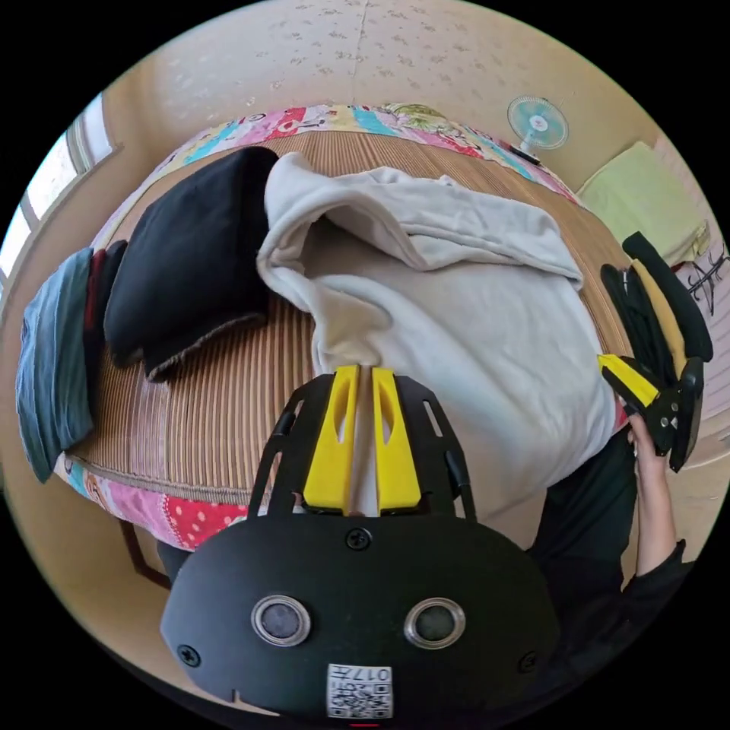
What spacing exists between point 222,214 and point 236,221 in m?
0.02

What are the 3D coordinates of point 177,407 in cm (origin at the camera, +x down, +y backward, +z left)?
(3.4, -16.2, 19.1)

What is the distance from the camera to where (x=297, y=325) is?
0.19m

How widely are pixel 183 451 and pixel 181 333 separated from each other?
0.360 feet

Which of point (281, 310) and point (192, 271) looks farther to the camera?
point (281, 310)

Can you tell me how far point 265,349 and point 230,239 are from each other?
107 mm

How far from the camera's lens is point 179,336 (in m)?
0.15

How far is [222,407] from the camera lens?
166 mm

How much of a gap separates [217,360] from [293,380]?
0.288ft

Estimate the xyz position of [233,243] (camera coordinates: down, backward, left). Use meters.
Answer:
(-0.114, -0.145, 0.118)

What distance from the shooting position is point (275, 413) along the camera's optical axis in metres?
0.16

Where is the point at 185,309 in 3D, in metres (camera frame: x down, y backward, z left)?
(-0.055, -0.138, 0.157)

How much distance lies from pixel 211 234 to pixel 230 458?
0.20 metres

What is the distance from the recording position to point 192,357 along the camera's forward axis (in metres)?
0.18

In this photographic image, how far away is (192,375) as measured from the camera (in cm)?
17.3

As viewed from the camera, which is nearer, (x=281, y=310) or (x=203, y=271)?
(x=203, y=271)

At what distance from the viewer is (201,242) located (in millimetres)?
135

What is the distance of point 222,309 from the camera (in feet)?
0.51

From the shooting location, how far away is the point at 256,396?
0.17m

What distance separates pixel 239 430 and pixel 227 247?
0.16 meters
